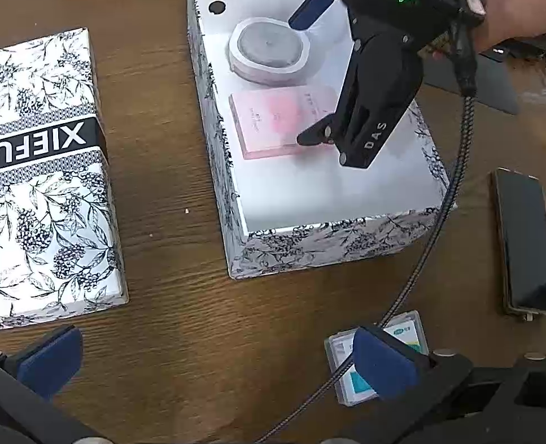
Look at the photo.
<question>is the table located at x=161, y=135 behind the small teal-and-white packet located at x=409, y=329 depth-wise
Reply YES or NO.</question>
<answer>YES</answer>
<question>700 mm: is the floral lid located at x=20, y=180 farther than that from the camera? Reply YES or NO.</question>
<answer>NO</answer>
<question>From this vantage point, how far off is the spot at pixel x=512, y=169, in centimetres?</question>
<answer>Close to 44.9 cm.</answer>
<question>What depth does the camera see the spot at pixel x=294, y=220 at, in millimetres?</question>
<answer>Its depth is about 366 mm.</answer>
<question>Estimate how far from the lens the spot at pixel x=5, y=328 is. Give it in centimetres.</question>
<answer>Close to 27.8 cm.</answer>
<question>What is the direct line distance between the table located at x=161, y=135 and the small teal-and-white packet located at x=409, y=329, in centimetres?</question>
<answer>About 27.7 cm.</answer>
